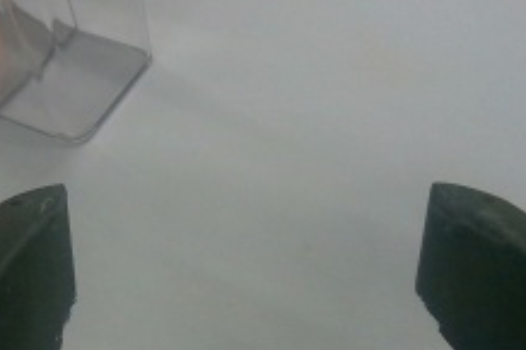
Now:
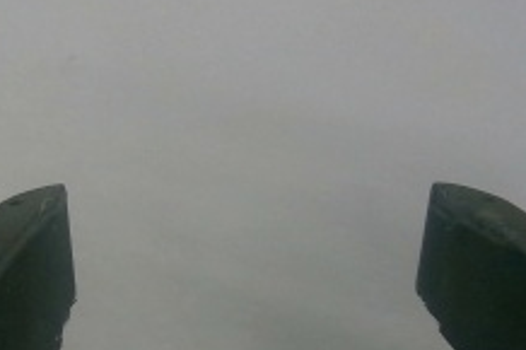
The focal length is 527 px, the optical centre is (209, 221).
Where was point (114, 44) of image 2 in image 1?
[353, 235]
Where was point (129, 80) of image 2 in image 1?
[373, 287]
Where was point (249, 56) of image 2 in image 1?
hidden
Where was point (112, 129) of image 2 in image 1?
out of view
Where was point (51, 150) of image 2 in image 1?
out of view
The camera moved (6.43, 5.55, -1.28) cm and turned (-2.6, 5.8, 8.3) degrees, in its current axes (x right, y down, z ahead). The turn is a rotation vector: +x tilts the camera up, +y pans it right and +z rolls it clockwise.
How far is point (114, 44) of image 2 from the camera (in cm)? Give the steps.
Match in image 1: (353, 235)
Lens distortion: small
With the camera's turn undone = (353, 235) rotated by (2.6, -5.8, -8.3) degrees = (296, 194)
Disparity in x = 296 − 114 = 182 px
Pixels from centre = 296 − 209 = 87 px
Depth = (focal length × move right − pixels from centre × move ahead) ÷ disparity = (527 × 6.43 − 87 × (-1.28)) ÷ 182 = (3388.61 − (-111.36)) ÷ 182 = 3499.97 ÷ 182 = 19.2 cm
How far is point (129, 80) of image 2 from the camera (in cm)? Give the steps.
Match in image 1: (373, 287)
Lens distortion: small
With the camera's turn undone = (373, 287) rotated by (2.6, -5.8, -8.3) degrees = (322, 242)
Disparity in x = 322 − 129 = 193 px
Pixels from centre = 322 − 209 = 113 px
Depth = (focal length × move right − pixels from centre × move ahead) ÷ disparity = (527 × 6.43 − 113 × (-1.28)) ÷ 193 = (3388.61 − (-144.64)) ÷ 193 = 3533.25 ÷ 193 = 18.3 cm
